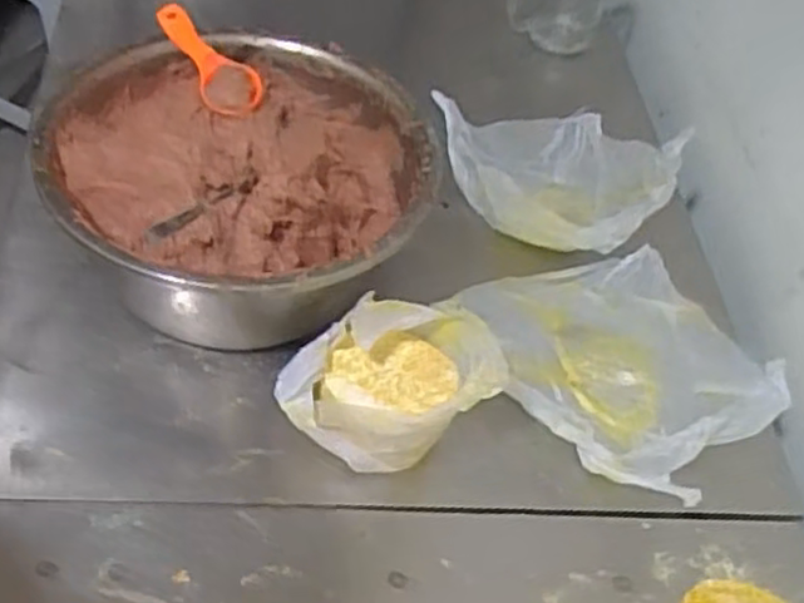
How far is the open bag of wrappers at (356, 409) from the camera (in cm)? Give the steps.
Edges: (314, 444), (469, 313)
True size: about 14.1 cm
Apparent size = sqrt((469 - 314)^2 + (444 - 313)^2) = 203 px
Focal length: about 890 px
Depth = focal length * true size / apparent size = 890 * 14.1 / 203 = 61.8 cm
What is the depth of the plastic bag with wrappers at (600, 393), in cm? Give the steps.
Edges: (463, 290), (694, 507)
True size: about 24.2 cm
Apparent size = sqrt((694 - 463)^2 + (507 - 290)^2) = 317 px
Depth = focal length * true size / apparent size = 890 * 24.2 / 317 = 67.9 cm
